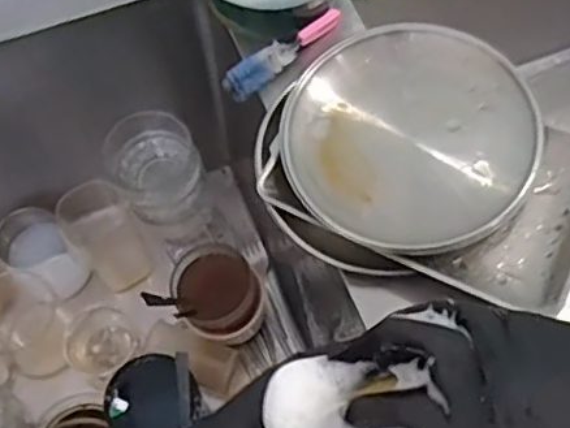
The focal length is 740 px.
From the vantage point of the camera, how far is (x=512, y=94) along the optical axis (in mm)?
486

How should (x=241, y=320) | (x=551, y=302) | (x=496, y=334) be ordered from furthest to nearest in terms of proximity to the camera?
(x=241, y=320) → (x=551, y=302) → (x=496, y=334)

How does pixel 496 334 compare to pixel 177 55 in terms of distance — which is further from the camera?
pixel 177 55

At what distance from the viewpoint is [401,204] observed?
48.1 cm

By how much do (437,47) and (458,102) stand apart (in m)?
0.04

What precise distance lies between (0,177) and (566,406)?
0.67 m

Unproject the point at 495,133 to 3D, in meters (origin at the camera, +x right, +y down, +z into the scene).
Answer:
(0.140, -0.054, 0.489)

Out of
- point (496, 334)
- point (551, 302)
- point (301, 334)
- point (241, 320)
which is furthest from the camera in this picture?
point (301, 334)

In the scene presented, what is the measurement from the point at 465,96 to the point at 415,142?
0.04 m

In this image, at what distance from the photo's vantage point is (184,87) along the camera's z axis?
77.4 cm

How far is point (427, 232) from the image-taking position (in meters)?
0.46

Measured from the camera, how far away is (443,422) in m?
0.23

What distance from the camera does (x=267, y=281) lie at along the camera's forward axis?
2.518 ft

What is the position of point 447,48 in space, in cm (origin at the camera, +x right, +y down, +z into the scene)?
(11.1, -11.3, 50.4)

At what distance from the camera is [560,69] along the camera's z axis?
2.947 ft

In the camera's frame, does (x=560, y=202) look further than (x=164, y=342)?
No

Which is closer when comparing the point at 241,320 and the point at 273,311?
the point at 241,320

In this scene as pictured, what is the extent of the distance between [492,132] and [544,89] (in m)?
0.46

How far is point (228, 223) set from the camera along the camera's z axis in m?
0.80

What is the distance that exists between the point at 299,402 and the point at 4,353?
0.55m

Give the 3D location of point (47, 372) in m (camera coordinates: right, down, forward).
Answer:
(-0.242, 0.162, 0.761)

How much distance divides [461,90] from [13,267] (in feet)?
1.52

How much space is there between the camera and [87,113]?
78.2cm
